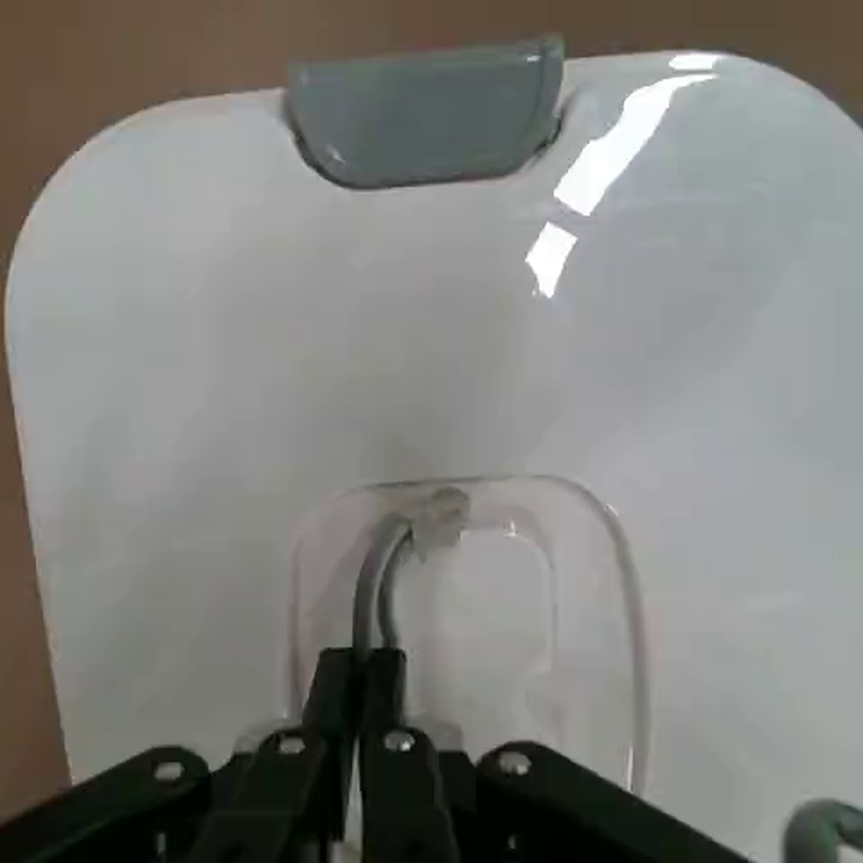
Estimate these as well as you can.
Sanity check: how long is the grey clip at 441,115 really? about 58 mm
